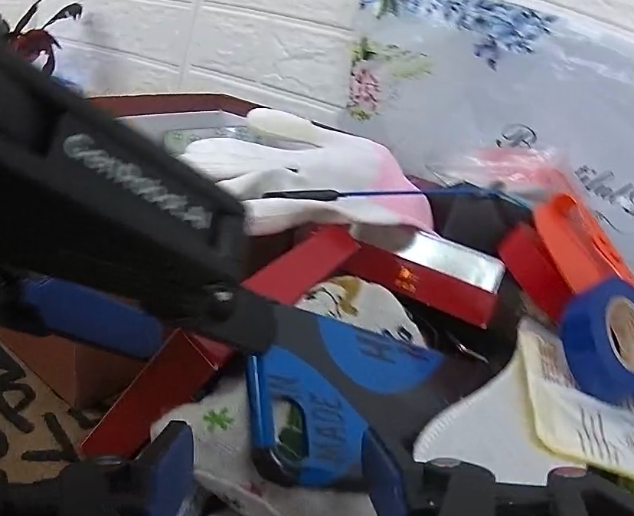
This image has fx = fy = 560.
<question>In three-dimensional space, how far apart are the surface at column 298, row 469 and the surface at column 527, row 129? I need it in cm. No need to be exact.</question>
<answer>Around 37 cm.</answer>
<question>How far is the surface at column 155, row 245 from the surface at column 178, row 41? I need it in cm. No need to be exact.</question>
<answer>Approximately 60 cm.</answer>
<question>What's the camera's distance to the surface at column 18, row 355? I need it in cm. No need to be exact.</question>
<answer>Maybe 27 cm.</answer>
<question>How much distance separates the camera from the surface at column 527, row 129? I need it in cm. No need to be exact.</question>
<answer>I'd say 44 cm.</answer>
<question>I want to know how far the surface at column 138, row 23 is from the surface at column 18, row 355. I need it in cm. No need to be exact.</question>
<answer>Roughly 51 cm.</answer>
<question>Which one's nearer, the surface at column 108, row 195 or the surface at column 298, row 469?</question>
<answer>Looks like the surface at column 108, row 195.</answer>
